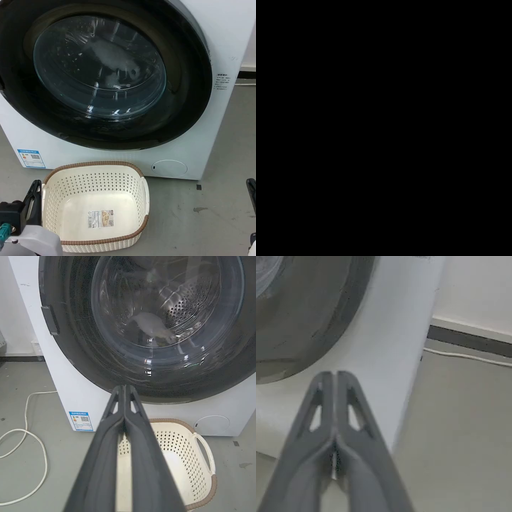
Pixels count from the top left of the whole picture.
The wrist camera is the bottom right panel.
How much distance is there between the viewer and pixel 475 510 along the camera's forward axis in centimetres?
68.8

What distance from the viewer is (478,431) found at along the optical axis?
32.67 inches

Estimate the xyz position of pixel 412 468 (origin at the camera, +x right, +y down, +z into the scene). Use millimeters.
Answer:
(51, 163, 732)

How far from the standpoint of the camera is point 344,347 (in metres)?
0.449

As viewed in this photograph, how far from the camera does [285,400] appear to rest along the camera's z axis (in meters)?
0.543

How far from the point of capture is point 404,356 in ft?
1.432

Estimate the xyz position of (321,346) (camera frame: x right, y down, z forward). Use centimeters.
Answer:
(-7.0, -4.1, 39.6)

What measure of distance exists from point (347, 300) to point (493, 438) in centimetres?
57.8

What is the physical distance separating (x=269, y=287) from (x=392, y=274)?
13.6 centimetres

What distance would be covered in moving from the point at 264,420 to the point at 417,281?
35.7 centimetres

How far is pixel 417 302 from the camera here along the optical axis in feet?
1.273

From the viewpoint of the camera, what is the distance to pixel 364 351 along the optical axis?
1.464 ft

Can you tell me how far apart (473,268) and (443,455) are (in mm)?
452

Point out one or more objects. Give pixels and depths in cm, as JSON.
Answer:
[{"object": "washing machine", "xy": [417, 283], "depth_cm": 37.5}]

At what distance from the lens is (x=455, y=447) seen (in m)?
0.789
